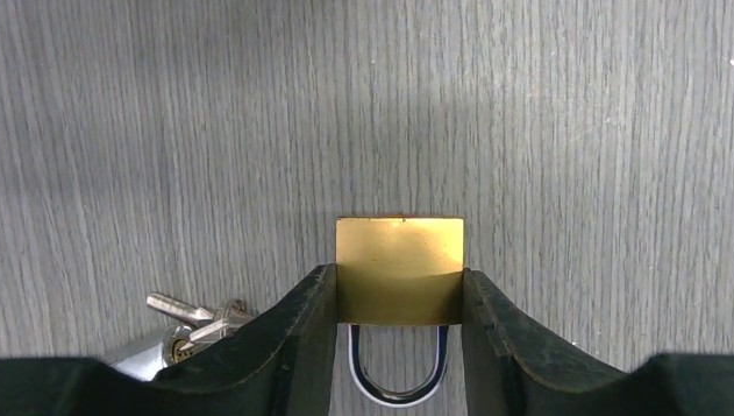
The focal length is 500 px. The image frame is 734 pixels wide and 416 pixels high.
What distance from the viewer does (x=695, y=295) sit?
0.499 feet

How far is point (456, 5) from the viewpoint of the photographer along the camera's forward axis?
0.153 meters

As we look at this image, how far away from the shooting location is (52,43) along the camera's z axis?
0.177 meters

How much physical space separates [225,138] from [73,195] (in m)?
0.060

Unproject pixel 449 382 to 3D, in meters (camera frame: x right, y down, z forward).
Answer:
(0.029, 0.060, 0.170)

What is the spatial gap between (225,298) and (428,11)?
118 millimetres

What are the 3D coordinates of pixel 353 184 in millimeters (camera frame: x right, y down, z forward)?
(-4, -8, 166)

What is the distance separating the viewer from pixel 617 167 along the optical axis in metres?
0.151

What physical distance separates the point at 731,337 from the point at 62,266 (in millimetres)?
231

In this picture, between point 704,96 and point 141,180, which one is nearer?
point 704,96

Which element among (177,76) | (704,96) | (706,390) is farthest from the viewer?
(177,76)

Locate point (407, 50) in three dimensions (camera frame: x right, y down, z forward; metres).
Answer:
(0.013, -0.049, 0.157)

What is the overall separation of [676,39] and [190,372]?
0.155m

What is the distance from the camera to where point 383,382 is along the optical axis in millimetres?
174

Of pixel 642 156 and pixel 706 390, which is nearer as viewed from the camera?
pixel 706 390

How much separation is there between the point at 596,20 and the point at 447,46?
1.78 inches

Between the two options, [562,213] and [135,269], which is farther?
[135,269]

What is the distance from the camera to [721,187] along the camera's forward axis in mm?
146

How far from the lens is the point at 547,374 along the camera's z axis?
0.227 ft

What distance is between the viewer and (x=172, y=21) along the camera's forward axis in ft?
0.554

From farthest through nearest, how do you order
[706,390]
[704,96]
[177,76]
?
[177,76] → [704,96] → [706,390]

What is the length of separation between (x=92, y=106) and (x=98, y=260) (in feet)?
0.176

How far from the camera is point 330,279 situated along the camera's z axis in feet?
0.443
